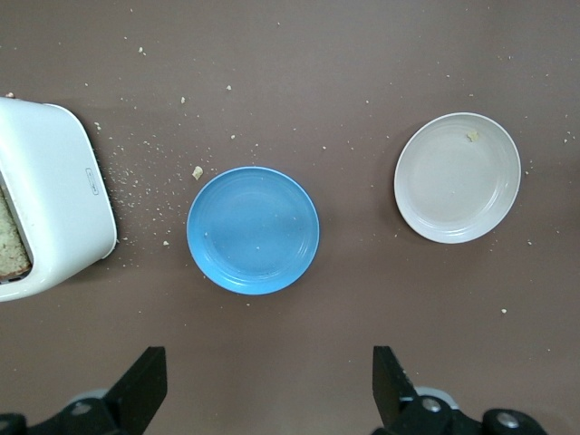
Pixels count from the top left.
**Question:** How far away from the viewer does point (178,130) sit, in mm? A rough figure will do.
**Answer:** 514

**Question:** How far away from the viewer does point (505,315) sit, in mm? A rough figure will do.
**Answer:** 607

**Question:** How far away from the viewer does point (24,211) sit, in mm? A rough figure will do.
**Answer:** 368

